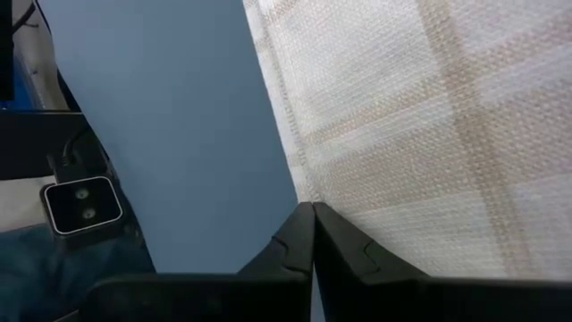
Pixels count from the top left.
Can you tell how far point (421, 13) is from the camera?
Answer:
approx. 0.075 m
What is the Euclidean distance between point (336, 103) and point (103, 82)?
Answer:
approx. 0.196 m
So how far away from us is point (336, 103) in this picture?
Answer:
approx. 0.095 m
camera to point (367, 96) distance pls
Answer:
approx. 0.088 m
